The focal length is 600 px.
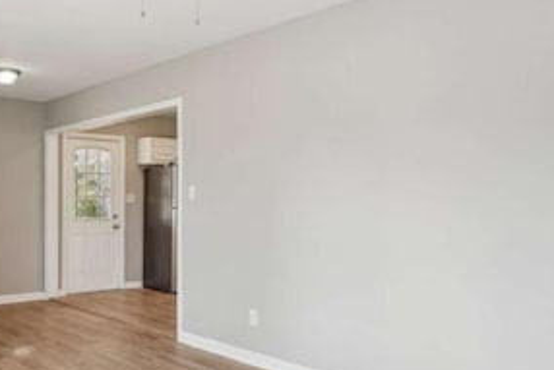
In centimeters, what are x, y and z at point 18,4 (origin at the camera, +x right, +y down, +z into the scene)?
(-166, -116, 365)

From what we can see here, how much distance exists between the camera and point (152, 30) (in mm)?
4390

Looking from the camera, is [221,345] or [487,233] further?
[221,345]

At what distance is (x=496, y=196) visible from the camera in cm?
333

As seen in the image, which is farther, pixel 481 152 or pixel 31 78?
pixel 31 78

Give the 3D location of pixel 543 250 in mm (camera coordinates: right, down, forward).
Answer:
(1232, 322, 3172)

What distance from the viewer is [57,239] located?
703 centimetres

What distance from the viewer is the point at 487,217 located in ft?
11.0

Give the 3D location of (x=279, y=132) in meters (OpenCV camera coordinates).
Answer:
(-0.01, -0.37, 4.35)

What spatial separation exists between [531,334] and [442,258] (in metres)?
0.56

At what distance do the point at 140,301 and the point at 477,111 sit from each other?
482 centimetres

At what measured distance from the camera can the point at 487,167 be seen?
3371mm

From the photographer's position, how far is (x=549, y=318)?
10.3 ft

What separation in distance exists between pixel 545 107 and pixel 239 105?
6.99 feet

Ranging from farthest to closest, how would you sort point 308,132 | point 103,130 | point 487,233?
point 103,130 → point 308,132 → point 487,233

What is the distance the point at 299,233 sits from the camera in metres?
4.19

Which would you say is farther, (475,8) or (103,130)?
(103,130)

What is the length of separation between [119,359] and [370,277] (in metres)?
2.03

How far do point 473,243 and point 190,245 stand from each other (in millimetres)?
2340

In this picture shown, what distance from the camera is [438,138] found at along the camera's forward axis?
356 cm

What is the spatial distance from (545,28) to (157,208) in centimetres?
567

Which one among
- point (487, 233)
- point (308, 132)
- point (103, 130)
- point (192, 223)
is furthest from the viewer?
point (103, 130)

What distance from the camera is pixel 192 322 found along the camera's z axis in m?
4.95
